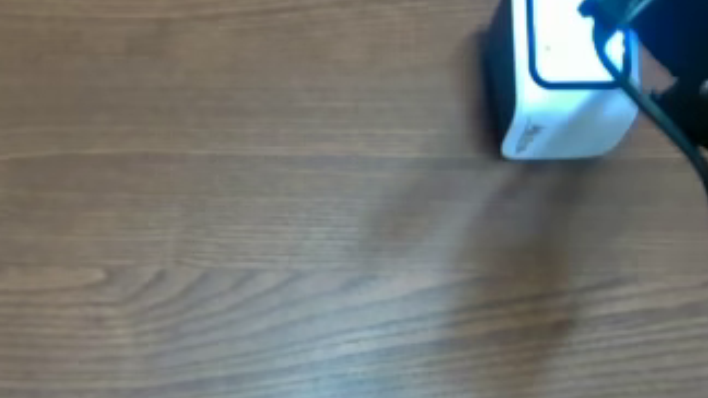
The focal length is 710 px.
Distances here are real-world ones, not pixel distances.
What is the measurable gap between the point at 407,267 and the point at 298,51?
193mm

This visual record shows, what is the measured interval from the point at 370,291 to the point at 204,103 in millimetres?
189

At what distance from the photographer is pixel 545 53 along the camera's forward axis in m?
0.505

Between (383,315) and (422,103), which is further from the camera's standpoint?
(422,103)

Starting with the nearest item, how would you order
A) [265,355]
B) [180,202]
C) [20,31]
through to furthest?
1. [265,355]
2. [180,202]
3. [20,31]

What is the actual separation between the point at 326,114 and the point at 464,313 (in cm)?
18.0

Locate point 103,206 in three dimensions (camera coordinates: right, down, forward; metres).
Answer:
(-0.178, 0.005, 0.490)

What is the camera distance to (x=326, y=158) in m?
0.529

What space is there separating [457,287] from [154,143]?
0.243 meters

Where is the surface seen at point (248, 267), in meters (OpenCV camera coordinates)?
(-0.074, 0.048, 0.486)

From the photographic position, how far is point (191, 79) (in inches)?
21.32

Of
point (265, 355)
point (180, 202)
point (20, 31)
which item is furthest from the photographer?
point (20, 31)

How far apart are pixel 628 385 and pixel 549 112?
193mm

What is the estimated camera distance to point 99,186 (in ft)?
1.627

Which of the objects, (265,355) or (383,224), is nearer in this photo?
(265,355)

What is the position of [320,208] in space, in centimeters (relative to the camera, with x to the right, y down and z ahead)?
(-2.6, 0.8, 51.2)

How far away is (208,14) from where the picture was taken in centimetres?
56.8

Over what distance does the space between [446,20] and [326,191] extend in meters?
0.184

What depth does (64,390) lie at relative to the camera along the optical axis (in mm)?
435

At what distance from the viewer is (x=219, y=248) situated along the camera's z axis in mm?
490

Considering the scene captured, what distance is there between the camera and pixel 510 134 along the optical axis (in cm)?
52.3

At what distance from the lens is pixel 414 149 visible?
0.542m
